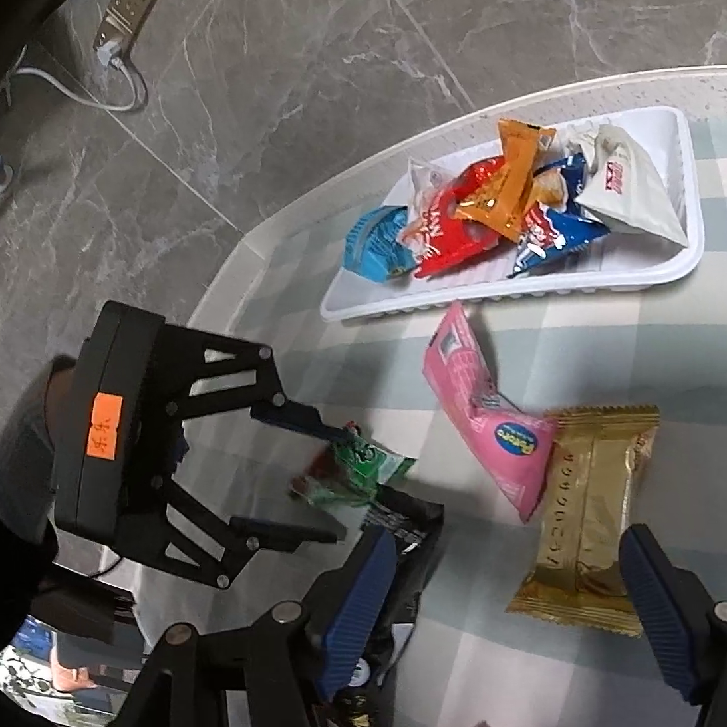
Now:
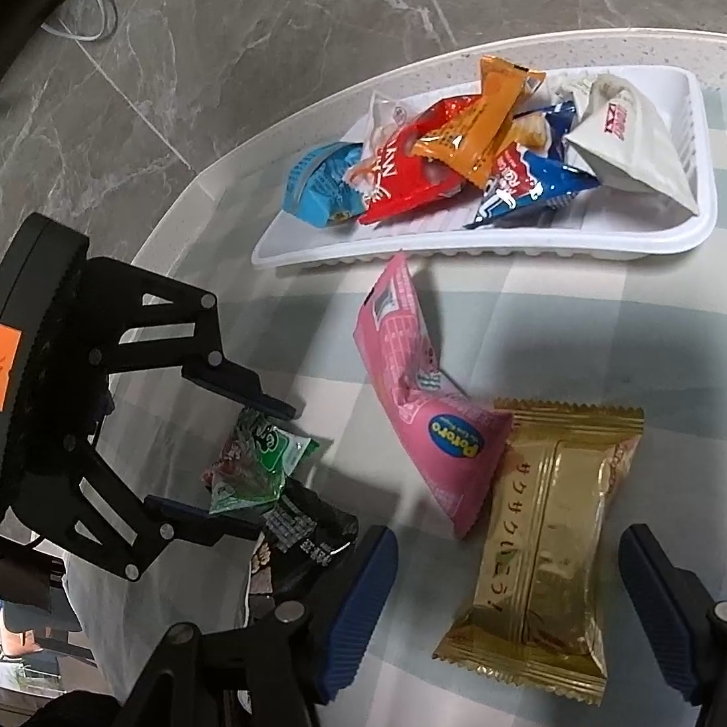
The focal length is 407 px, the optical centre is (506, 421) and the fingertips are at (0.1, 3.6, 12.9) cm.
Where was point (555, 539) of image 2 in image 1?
[596, 506]
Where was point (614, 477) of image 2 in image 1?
[638, 459]
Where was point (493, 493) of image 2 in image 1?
[548, 478]
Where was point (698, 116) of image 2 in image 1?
[686, 153]
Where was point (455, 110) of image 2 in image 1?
[484, 173]
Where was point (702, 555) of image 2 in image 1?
[714, 517]
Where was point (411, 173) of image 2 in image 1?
[455, 233]
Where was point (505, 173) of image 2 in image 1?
[533, 229]
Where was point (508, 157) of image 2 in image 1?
[534, 215]
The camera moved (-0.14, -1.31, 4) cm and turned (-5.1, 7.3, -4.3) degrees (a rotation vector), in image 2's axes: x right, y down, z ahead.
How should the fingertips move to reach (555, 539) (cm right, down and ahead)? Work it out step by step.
Match in image 1: (596, 506)
Lens distortion: small
Corrected for the turn = (596, 506) rotated by (5.1, -7.3, 4.3) degrees = (537, 472)
Shift in y = 472 - 539 = -67 px
Pixels from centre = 472 - 421 = 51 px
Depth = (focal length * move down - pixels from centre * move ahead) / shift = (407 * (-1.31) - 51 * 4) / (-67) = (-533.17 - 204) / (-67) = -737.17 / (-67) = 11.0 cm
Right of the camera = (x - centre x) * depth / focal length = (555 - 506) * 11.0 / 407 = 1.3 cm
Down from the camera = (y - centre y) * depth / focal length = (539 - 421) * 11.0 / 407 = 3.2 cm
From the fingertips = (right, down, depth) - fingertips = (1.3, 3.2, 11.0) - (0.1, 3.6, 12.9) = (1.2, -0.4, -1.9) cm
Would closing now pinch that exact spot? yes
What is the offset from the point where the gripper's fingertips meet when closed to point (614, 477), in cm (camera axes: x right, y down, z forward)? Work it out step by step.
Match in image 1: (638, 459)
Lens distortion: small
Corrected for the turn = (638, 459) rotated by (5.1, -7.3, 4.3) degrees = (580, 430)
Shift in y = 430 - 477 = -47 px
Pixels from centre = 430 - 421 = 9 px
Depth = (focal length * move down - pixels from centre * move ahead) / shift = (407 * (-1.31) - 9 * 4) / (-47) = (-533.17 - 36) / (-47) = -569.17 / (-47) = 12.1 cm
Right of the camera = (x - centre x) * depth / focal length = (614 - 506) * 12.1 / 407 = 3.2 cm
Down from the camera = (y - centre y) * depth / focal length = (477 - 421) * 12.1 / 407 = 1.7 cm
From the fingertips = (right, down, depth) - fingertips = (3.2, 1.7, 12.1) - (0.1, 3.6, 12.9) = (3.1, -1.9, -0.8) cm
Would closing now pinch that exact spot? no
